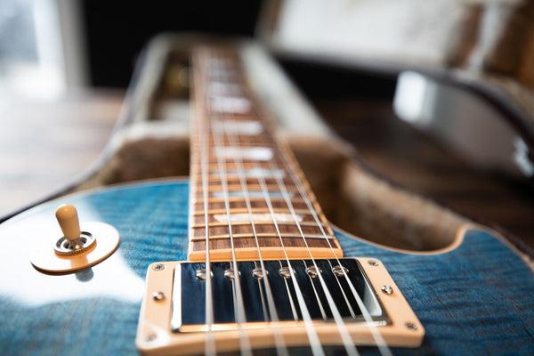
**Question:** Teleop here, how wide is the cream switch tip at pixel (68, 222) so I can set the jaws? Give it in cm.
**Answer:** Close to 0.7 cm.

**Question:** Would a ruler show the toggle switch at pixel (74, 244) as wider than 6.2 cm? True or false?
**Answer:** false

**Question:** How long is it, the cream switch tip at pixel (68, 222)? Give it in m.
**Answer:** Somewhere around 0.014 m.

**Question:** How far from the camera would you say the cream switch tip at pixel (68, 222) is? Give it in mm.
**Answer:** 211 mm or so.

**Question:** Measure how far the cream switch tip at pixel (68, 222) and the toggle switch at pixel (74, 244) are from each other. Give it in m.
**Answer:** Looks like 0.010 m.

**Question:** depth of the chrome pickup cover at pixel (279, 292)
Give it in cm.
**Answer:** Depth: 20.0 cm.

